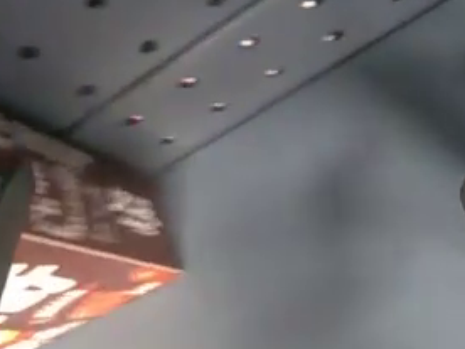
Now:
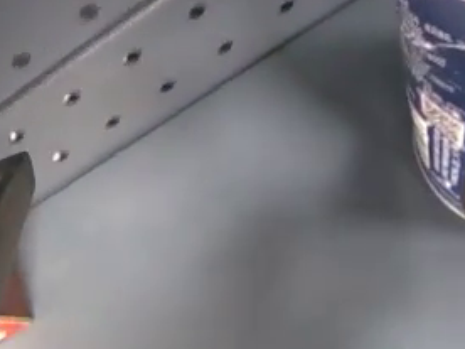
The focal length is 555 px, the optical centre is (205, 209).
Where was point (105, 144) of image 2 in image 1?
[261, 96]
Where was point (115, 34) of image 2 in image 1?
out of view
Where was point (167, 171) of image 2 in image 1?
[324, 124]
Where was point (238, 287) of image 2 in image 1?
[405, 239]
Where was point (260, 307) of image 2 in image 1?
[430, 259]
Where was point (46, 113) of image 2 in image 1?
[220, 60]
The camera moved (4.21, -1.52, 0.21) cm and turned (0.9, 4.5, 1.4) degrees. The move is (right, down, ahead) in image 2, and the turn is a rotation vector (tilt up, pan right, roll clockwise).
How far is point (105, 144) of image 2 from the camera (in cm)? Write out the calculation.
In image 1: (261, 96)
Lens distortion: small
Corrected for the turn = (261, 96) rotated by (-0.9, -4.5, -1.4) degrees = (214, 105)
Disparity in x = 214 - 105 = 109 px
Pixels from centre = 214 - 205 = 9 px
Depth = (focal length · move right - pixels from centre · move ahead) / disparity = (555 · 4.21 - 9 · 0.21) / 109 = (2336.55 - 1.89) / 109 = 2334.66 / 109 = 21.4 cm
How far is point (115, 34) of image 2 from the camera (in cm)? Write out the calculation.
In image 1: out of view, so can't triangulate
Depth by eye ≈ 16.4 cm
